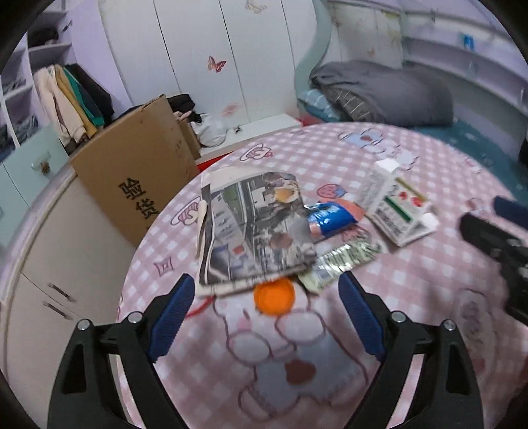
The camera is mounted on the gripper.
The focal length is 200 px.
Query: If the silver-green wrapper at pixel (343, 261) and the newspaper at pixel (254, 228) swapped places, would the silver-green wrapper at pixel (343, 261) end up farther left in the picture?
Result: yes
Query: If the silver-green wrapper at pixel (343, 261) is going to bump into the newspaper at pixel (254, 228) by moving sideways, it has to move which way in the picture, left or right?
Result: left
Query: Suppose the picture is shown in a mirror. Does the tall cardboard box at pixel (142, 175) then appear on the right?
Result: yes
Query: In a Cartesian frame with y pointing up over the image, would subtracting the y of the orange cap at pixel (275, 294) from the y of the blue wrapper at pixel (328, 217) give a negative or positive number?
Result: positive
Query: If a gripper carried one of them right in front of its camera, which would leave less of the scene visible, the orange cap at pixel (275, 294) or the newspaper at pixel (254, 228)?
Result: the newspaper
